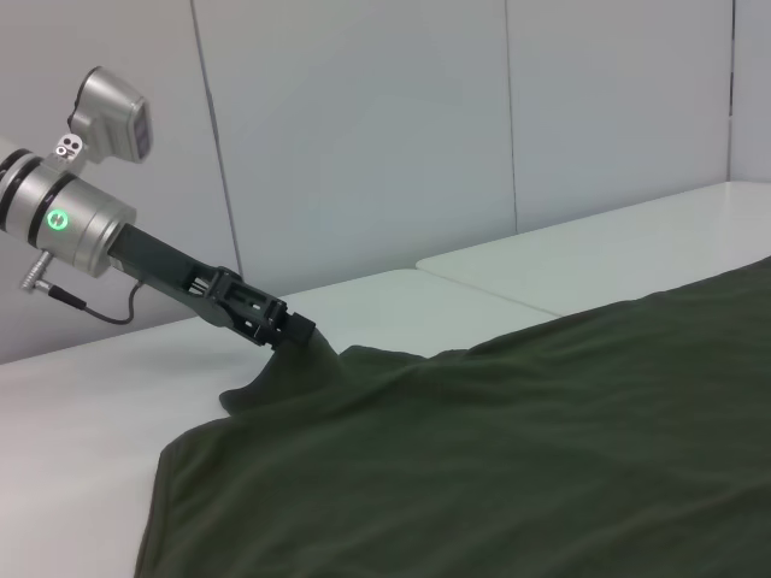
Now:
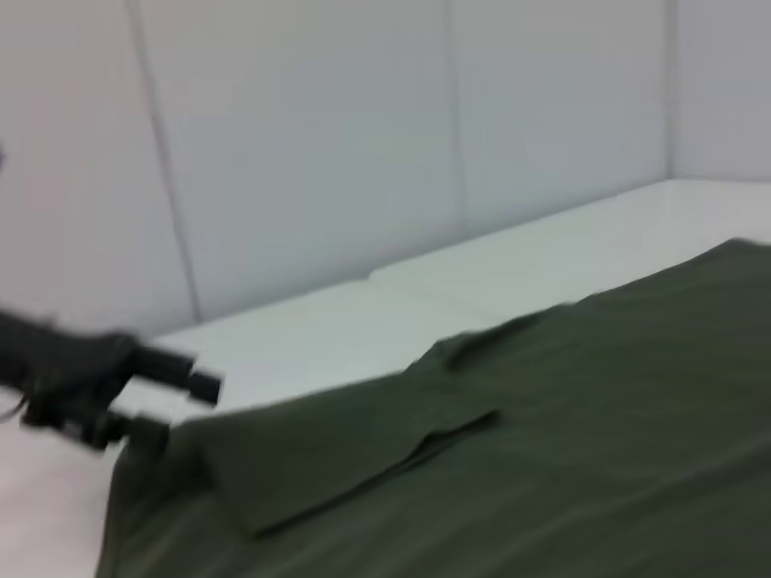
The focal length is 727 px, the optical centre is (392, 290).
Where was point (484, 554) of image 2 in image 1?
[548, 553]
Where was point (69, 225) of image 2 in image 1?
[121, 201]
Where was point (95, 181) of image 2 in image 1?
[149, 157]
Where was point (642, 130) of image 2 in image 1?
[703, 129]
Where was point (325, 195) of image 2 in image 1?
[375, 182]
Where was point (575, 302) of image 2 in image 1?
[634, 300]
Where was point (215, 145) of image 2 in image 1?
[268, 126]
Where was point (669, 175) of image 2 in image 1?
[728, 177]
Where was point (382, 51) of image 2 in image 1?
[440, 37]
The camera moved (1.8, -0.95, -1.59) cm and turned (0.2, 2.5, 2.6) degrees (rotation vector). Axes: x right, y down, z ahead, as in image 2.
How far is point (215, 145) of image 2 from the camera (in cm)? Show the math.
In image 1: (268, 126)
Lens distortion: small
With the camera's turn undone = (268, 126) rotated by (-0.2, -2.5, -2.6) degrees = (228, 134)
Disparity in x = 228 - 215 = 13 px
Pixels from centre = 228 - 392 = -164 px
Depth = (focal length * move right - pixels from centre * move ahead) / disparity = (727 * 1.8 - (-164) * (-1.59)) / 13 = (1308.6 - 260.76) / 13 = 1047.84 / 13 = 80.6 cm
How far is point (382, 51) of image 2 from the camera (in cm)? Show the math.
In image 1: (440, 37)
Lens distortion: small
With the camera's turn undone = (440, 37) rotated by (-0.2, -2.5, -2.6) degrees = (397, 39)
Disparity in x = 397 - 382 = 15 px
Pixels from centre = 397 - 392 = 5 px
Depth = (focal length * move right - pixels from centre * move ahead) / disparity = (727 * 1.8 - 5 * (-1.59)) / 15 = (1308.6 - (-7.95)) / 15 = 1316.55 / 15 = 87.8 cm
